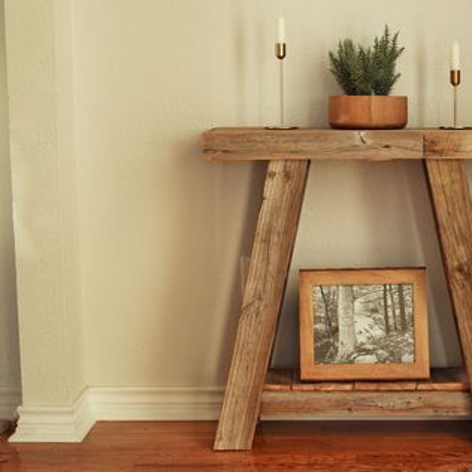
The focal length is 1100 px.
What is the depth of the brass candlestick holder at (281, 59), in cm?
301.6
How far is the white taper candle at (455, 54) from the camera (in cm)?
288.2
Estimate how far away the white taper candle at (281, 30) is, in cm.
288.7
